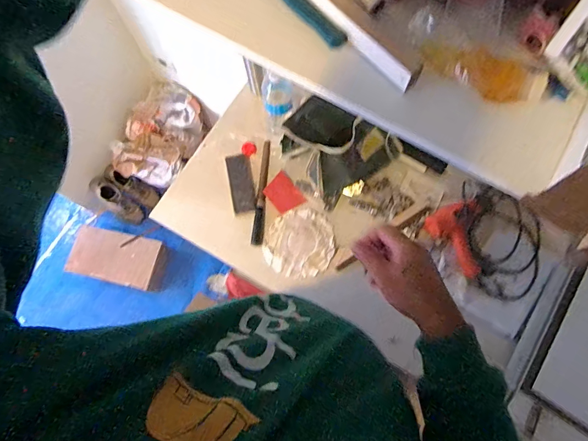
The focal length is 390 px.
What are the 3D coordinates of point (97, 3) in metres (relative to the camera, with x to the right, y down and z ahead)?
(-0.681, -0.753, 1.373)

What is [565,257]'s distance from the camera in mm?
995

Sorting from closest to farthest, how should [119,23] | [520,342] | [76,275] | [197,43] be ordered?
[520,342], [119,23], [197,43], [76,275]

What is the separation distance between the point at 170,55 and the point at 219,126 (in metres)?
0.75

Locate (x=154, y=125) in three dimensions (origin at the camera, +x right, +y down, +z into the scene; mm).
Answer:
(-655, -447, 1857)

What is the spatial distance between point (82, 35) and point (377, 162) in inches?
46.38

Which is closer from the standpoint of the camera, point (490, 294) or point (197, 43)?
point (490, 294)

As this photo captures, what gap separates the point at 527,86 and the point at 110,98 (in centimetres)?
165.3

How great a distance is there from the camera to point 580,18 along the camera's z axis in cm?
39.9

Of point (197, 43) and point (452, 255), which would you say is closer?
point (452, 255)

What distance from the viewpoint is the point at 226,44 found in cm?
165.9

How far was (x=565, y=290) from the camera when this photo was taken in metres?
0.97

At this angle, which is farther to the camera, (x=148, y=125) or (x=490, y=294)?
(x=148, y=125)

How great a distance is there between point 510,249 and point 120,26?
1.55 meters

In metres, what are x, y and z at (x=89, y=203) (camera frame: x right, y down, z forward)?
(-0.972, -0.083, 1.889)

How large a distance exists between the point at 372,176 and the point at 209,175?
46.7 cm

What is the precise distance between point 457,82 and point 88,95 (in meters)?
1.57

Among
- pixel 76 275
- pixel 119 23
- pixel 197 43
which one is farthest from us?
pixel 76 275

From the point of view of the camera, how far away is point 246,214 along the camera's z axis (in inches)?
43.19

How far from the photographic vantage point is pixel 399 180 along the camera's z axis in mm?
1075

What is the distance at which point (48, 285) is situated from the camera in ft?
6.20

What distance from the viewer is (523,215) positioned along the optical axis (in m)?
1.04

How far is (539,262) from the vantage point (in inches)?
39.64
